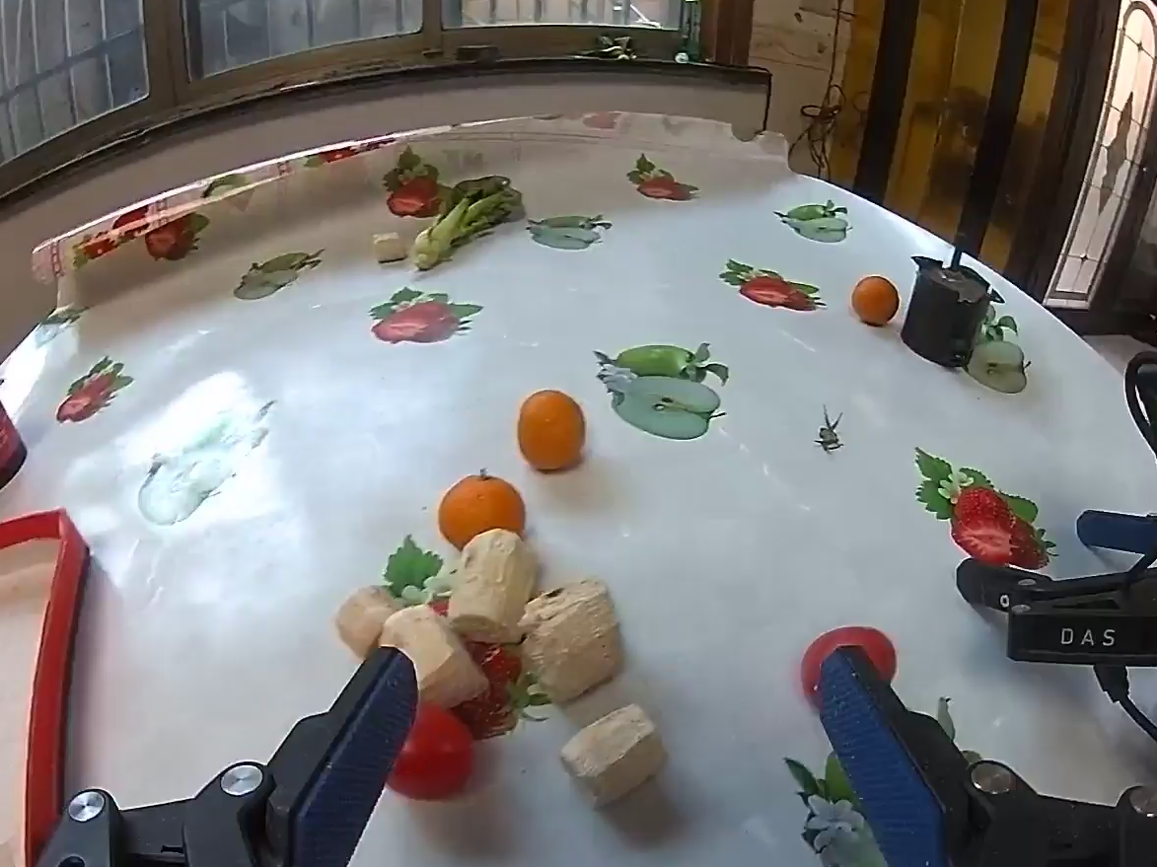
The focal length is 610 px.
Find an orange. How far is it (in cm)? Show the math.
Position in the image: (549, 428)
Edges: (550, 390), (550, 470)
Apparent size = 470 − 390 = 80 px
Actual size ≈ 3.6 cm
Distance from the camera = focal length × actual size / apparent size = 610 × 3.6 / 80 = 27.4 cm
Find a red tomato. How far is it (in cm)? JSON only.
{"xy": [435, 758], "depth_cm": 15.6}
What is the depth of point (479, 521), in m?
0.22
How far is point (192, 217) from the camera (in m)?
0.46
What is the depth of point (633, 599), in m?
0.23
